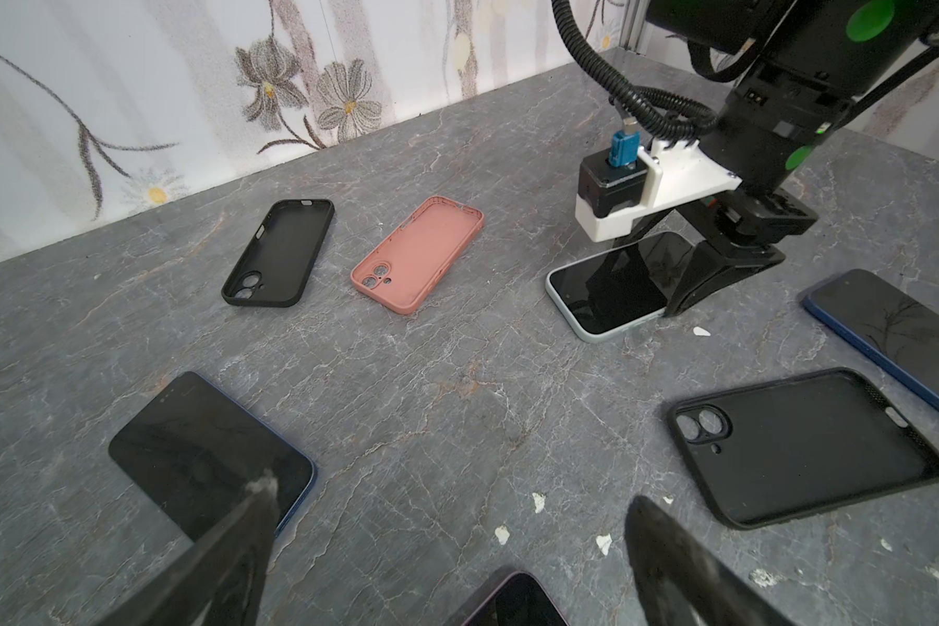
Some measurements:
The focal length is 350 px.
**Would at least one of these be false in the camera view: 'the dark phone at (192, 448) is right of the gripper', 'the gripper is left of the dark phone'?**
yes

**If the camera panned left, would the black phone case at (808, 450)'s distance from the centre of the view grow?**
yes

